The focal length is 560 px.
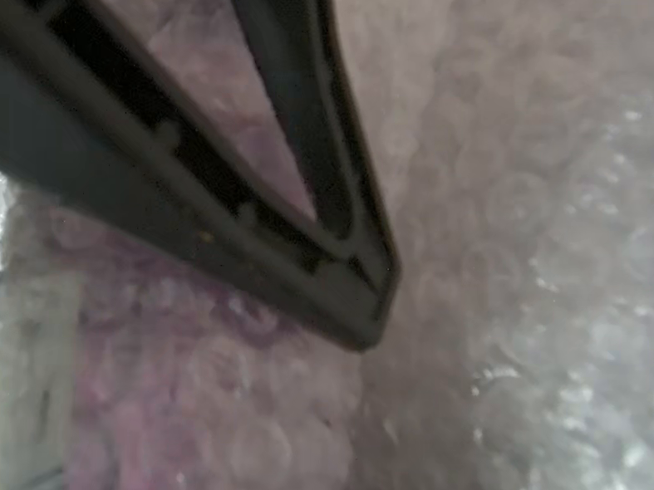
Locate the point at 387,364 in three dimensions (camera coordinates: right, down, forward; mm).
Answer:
(10, 20, 112)

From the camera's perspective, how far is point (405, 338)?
0.369ft

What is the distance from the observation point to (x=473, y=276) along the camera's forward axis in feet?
0.365

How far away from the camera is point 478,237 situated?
11.3 cm

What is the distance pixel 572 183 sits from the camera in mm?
110

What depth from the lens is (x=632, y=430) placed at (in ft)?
0.327

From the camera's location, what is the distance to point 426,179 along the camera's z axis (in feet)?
0.388

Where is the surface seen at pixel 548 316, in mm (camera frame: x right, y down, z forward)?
(34, 11, 106)

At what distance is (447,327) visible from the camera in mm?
111

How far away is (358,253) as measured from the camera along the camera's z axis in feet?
0.293

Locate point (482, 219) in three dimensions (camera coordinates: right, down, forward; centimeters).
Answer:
(2.6, -0.5, 11.3)

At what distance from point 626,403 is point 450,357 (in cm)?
2.4

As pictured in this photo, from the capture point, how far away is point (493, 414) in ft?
0.347
